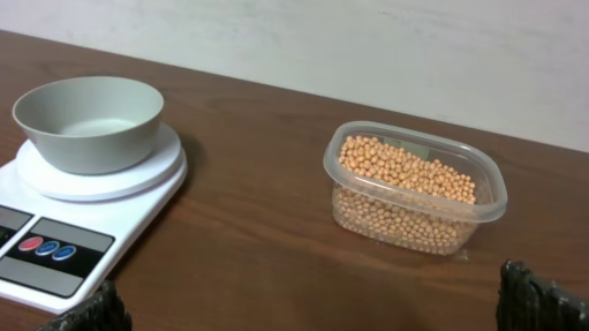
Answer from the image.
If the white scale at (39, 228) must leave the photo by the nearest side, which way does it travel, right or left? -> left
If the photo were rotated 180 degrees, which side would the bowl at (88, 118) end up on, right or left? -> right
